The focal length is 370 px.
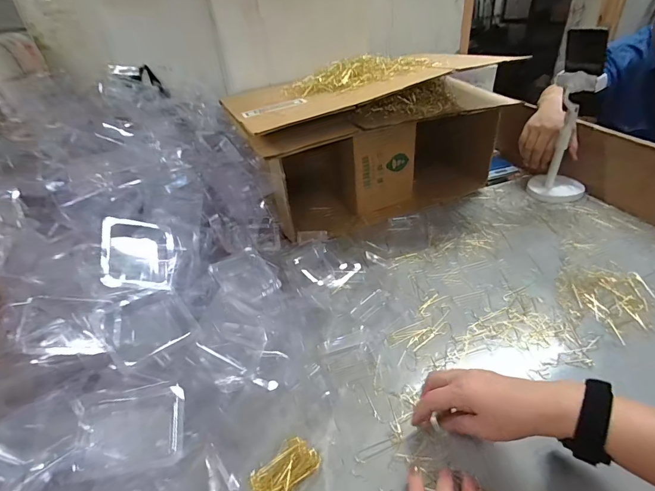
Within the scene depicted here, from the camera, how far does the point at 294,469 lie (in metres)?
0.391

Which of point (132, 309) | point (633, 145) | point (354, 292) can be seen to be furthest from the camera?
point (633, 145)

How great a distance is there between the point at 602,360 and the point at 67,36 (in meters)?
1.181

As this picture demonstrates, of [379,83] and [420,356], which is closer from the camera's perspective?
[420,356]

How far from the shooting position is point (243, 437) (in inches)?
17.09

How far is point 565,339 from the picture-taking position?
51.3 centimetres

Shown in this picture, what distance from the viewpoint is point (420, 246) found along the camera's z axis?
710 mm

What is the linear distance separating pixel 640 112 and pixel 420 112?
97.1cm

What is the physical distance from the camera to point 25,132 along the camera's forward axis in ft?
1.809

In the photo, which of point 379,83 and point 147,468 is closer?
point 147,468

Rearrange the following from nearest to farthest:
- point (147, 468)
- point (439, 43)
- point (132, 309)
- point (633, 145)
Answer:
point (147, 468)
point (132, 309)
point (633, 145)
point (439, 43)

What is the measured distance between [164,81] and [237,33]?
248 millimetres

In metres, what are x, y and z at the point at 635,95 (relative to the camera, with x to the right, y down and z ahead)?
(0.962, -0.470, 1.100)

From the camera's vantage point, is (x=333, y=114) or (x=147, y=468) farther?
(x=333, y=114)

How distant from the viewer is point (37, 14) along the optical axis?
796mm

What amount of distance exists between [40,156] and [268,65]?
526 millimetres

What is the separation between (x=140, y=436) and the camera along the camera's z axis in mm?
416

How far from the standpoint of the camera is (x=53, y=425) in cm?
40.0

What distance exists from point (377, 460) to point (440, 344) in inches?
7.31

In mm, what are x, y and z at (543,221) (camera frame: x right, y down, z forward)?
(474, -51, 783)

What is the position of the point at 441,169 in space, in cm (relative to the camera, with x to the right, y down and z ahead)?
(27.3, -18.0, 85.8)

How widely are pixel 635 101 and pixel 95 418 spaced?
1.540m

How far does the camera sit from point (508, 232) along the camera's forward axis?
73.9cm
